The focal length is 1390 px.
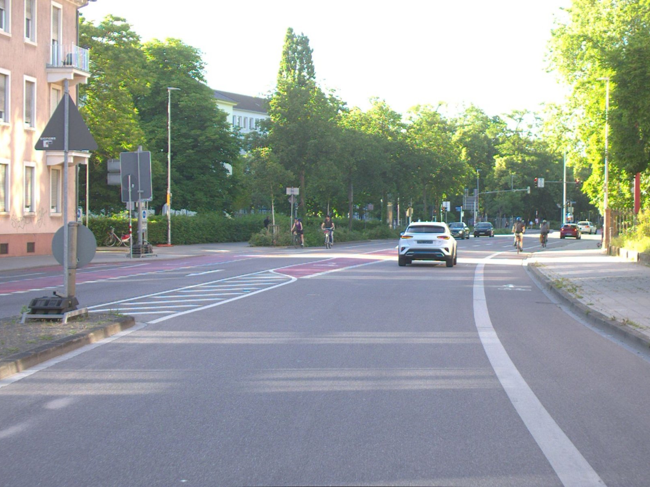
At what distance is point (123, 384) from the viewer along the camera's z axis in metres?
12.2

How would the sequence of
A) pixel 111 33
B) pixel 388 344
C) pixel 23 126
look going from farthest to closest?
pixel 111 33 > pixel 23 126 > pixel 388 344

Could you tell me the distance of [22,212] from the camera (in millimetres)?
53577

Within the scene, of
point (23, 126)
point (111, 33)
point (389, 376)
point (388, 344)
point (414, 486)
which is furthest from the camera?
point (111, 33)

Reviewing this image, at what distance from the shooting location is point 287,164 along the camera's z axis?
79.3 m

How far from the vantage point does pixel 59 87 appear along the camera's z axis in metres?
57.5

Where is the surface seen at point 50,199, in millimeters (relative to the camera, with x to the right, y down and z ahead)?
(-11135, -1766, 56538)

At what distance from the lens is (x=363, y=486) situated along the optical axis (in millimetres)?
7986

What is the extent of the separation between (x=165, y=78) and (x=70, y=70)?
19106 mm

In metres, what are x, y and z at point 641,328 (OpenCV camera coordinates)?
(4.45, 1.19, 19.56)

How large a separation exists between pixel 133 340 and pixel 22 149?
126 feet

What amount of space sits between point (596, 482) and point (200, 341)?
29.3ft

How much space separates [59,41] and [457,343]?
1675 inches

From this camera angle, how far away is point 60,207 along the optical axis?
5772 cm

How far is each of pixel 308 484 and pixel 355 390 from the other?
435cm

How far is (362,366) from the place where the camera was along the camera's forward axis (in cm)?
1461

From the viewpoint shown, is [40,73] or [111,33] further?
[111,33]

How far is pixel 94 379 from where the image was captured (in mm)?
12582

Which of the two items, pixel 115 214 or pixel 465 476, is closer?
pixel 465 476

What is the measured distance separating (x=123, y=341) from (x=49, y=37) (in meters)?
42.0

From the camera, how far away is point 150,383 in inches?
489

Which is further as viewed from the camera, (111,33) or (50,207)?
(111,33)

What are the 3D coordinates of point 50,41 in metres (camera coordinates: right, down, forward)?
(-11.10, -8.12, 56.29)
